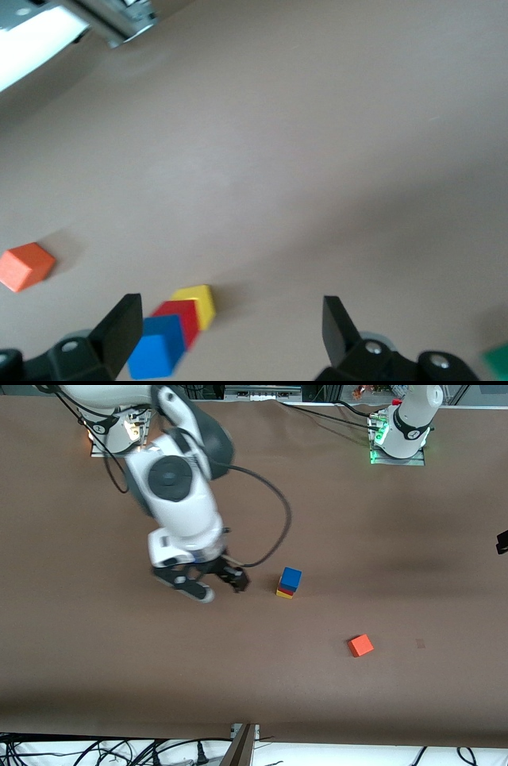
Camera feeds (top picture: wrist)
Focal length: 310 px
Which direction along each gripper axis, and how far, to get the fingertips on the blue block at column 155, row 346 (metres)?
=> Left: 0.096 m, down: 0.127 m, forward: 0.155 m
